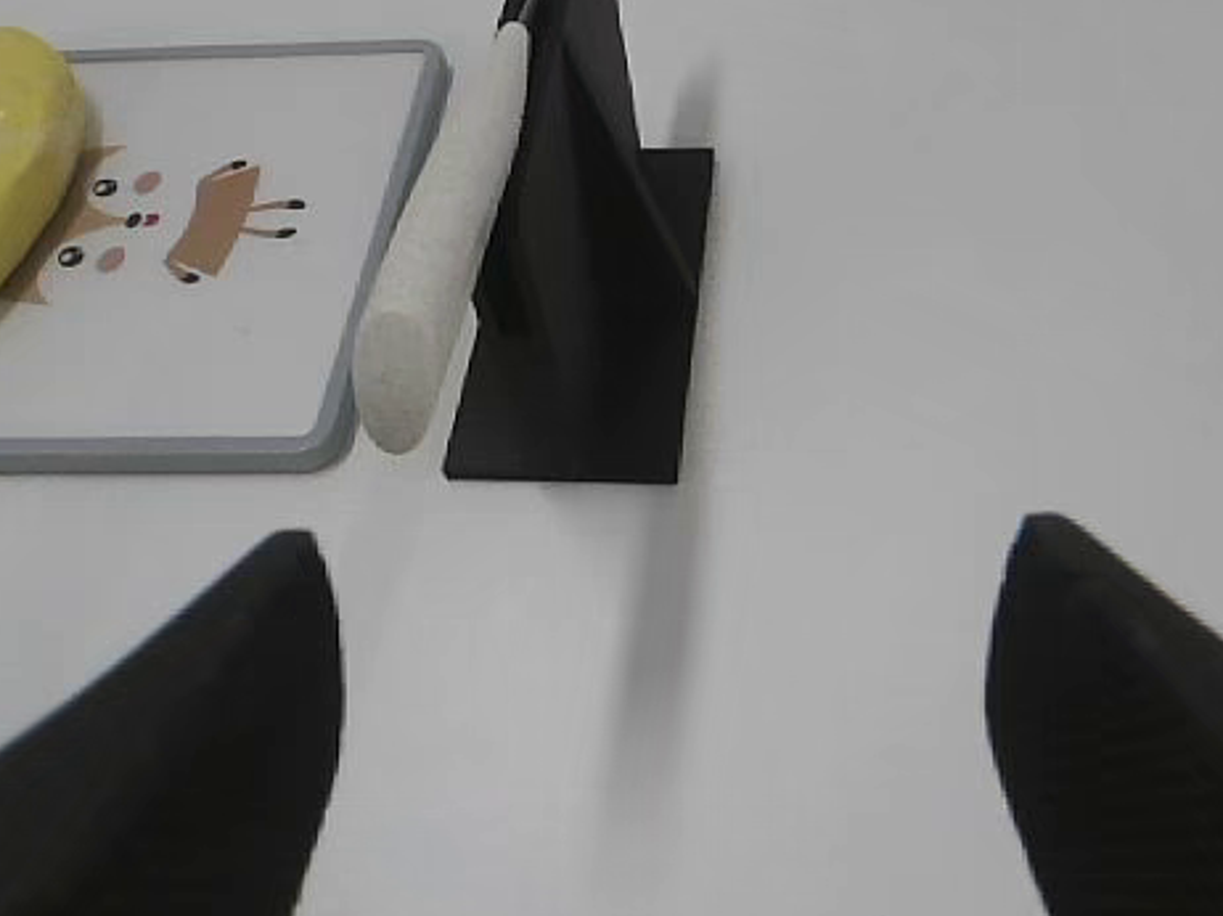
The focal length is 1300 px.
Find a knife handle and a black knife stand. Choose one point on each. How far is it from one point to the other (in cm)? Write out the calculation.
Knife handle: pixel (408, 326), depth ≈ 26.9 cm
Black knife stand: pixel (575, 393), depth ≈ 40.4 cm
Gap in the image plane ≈ 2.9 cm
Depth gap = 40.4 - 26.9 = 13.5 cm
Straight-line distance = √(gap in the image plane² + depth gap²) = √(2.9² + 13.5²) = 13.8 cm
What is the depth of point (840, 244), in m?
0.473
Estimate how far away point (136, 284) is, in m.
0.488
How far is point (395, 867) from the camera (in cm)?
34.8
